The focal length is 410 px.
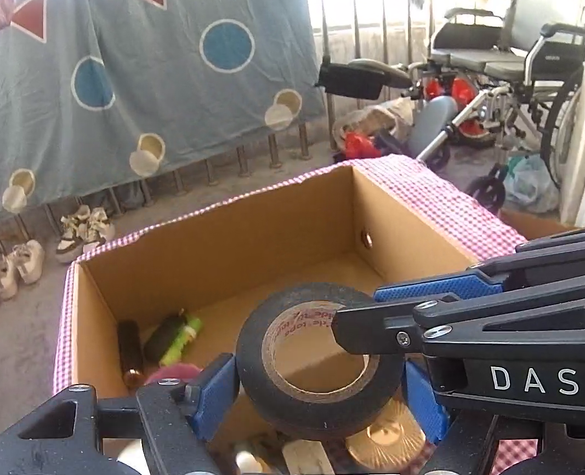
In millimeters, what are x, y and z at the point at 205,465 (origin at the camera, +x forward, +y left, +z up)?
(61, 15, -38)

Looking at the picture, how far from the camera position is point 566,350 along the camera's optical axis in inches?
2.19

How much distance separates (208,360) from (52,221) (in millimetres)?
1457

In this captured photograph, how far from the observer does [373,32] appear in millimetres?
1630

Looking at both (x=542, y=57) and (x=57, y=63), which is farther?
(x=57, y=63)

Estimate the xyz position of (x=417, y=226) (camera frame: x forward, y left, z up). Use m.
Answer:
(0.339, -0.106, 0.010)

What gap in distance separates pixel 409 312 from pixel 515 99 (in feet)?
4.10

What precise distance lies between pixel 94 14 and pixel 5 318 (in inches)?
43.44

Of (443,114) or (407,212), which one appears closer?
(407,212)

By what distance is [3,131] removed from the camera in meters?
1.22

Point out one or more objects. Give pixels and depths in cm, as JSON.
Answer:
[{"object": "gold lid", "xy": [386, 440], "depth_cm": 24.5}, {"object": "green glue stick", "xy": [171, 354], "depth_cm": 36.9}, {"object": "cardboard box", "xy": [265, 234], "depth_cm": 42.4}, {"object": "wheelchair", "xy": [512, 70], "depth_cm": 104.8}, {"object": "dark slim tube", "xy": [131, 349], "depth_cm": 37.4}]

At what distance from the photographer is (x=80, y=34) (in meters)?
1.19

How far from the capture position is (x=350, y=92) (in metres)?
1.27

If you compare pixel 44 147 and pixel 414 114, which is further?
pixel 414 114

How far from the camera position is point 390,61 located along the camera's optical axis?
1725mm

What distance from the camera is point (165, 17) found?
4.196 feet

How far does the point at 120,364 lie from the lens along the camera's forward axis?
36.2cm

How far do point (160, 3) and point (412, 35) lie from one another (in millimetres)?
1114
